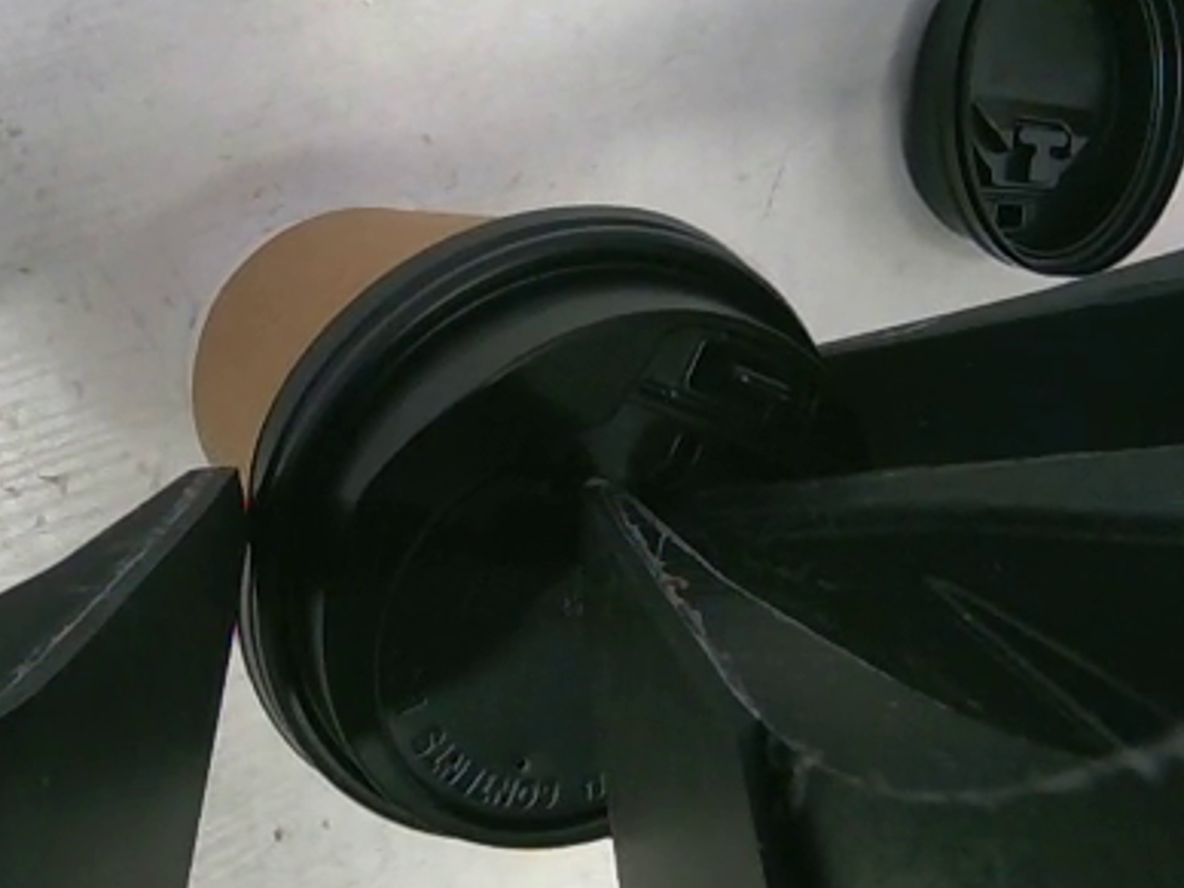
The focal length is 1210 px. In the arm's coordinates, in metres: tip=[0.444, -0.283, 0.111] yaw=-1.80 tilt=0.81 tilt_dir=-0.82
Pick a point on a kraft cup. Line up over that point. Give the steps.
Kraft cup: at (294, 285)
Going straight down, the gripper lands at: (408, 505)
Gap right in the image ≈ 0.007 m, ignoring height (the point only appears left of the landing spot because of the viewpoint)
Gap up in the image ≈ 0.018 m
Image right, in the arm's axes = (cos(yaw), sin(yaw)) = (cos(-1.80), sin(-1.80)) = (-0.227, -0.974)
Image up, in the arm's axes = (-sin(yaw), cos(yaw)) = (0.974, -0.227)
Move = gap right * image right + gap up * image up = 0.007 * (-0.227, -0.974) + 0.018 * (0.974, -0.227) = (0.016, -0.011) m
Target = tip + move = (0.444, -0.283) + (0.016, -0.011) = (0.460, -0.294) m
Distance to move = sqrt(0.016^2 + (-0.011)^2) = 0.019 m
Already lined up (within 0.02 m)? 0.019 < 0.02, so yes
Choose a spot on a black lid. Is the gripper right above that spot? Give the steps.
Black lid: at (1054, 65)
Going straight down, the gripper lands at: (408, 505)
Gap right in the image ≈ 0.231 m
Gap up in the image ≈ 0.055 m
Image right, in the arm's axes = (cos(yaw), sin(yaw)) = (cos(-1.80), sin(-1.80)) = (-0.227, -0.974)
Image up, in the arm's axes = (-sin(yaw), cos(yaw)) = (0.974, -0.227)
Move = gap right * image right + gap up * image up = 0.231 * (-0.227, -0.974) + 0.055 * (0.974, -0.227) = (0.001, -0.237) m
Target = tip + move = (0.444, -0.283) + (0.001, -0.237) = (0.445, -0.520) m
Distance to move = sqrt(0.001^2 + (-0.237)^2) = 0.237 m
Lined up (within 0.02 m)? 0.237 >= 0.02, so no
